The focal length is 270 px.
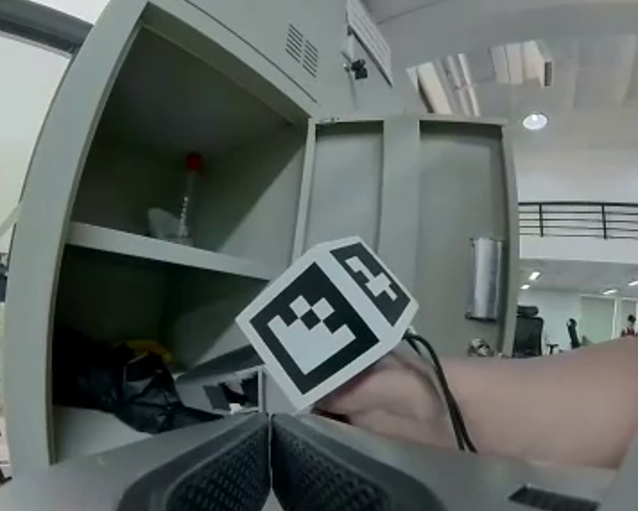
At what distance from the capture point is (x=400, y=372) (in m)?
0.168

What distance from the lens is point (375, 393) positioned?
0.166 metres

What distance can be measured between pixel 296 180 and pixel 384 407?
1.031ft

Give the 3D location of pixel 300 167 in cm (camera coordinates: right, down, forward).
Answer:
(-2.5, -12.7, 38.5)

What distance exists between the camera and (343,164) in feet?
1.148

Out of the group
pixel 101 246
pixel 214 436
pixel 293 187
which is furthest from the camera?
pixel 293 187

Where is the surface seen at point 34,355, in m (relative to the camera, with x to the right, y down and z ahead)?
(-0.182, 0.063, 0.109)

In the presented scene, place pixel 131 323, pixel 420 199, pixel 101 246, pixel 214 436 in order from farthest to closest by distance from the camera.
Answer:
pixel 131 323 > pixel 420 199 > pixel 101 246 > pixel 214 436

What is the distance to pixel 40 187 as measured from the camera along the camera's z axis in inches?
4.63

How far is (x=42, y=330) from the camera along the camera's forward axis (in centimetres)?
11.5

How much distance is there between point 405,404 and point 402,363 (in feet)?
0.090

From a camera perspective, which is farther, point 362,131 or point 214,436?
point 362,131

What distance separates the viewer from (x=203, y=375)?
0.588 feet

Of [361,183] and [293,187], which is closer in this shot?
[361,183]

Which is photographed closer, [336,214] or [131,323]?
[336,214]

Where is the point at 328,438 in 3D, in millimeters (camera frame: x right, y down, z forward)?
(5, 60, 79)

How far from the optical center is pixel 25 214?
4.34 inches

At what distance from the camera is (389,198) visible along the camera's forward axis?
0.321m

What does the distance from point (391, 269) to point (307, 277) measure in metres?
0.185

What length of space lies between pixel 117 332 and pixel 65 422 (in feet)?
1.088

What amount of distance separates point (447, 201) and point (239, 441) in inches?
12.74

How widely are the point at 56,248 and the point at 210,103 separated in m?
0.295

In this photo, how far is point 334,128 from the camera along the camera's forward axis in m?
0.361
